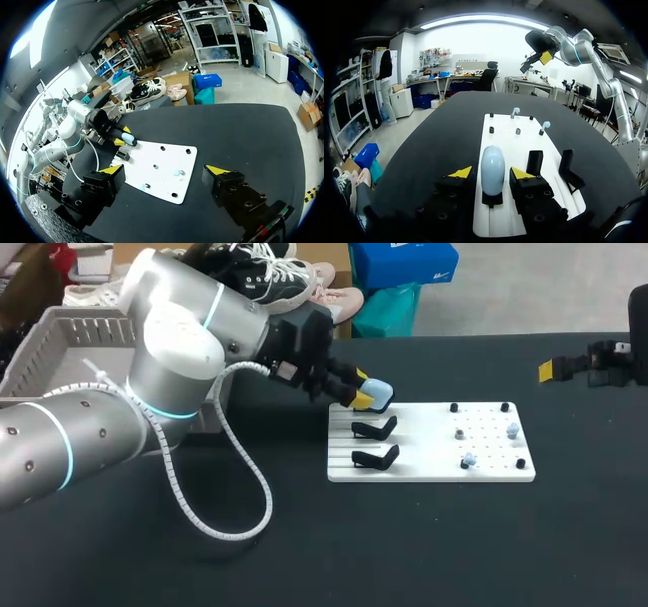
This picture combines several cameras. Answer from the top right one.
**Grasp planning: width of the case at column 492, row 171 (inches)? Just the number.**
0.9

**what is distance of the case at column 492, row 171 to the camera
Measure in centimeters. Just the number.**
9.1

